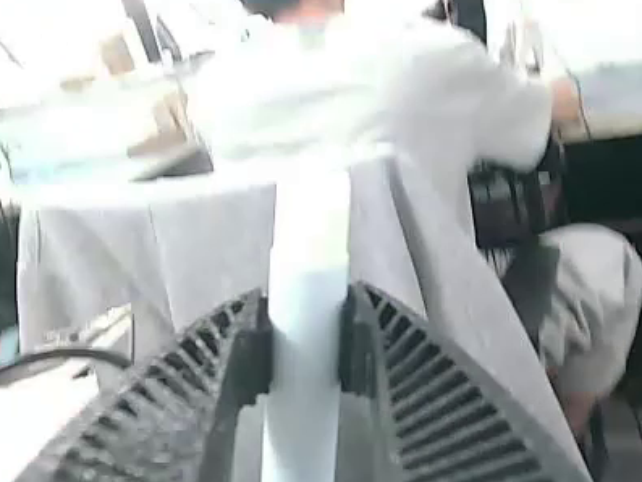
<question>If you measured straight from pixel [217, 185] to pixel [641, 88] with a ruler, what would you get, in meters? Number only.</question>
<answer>1.113</answer>
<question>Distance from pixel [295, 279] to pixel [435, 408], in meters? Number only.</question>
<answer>0.037</answer>
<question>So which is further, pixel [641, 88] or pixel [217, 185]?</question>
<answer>pixel [641, 88]</answer>
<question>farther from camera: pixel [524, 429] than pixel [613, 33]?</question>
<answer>no</answer>
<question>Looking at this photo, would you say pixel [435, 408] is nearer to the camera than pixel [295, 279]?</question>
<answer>yes</answer>
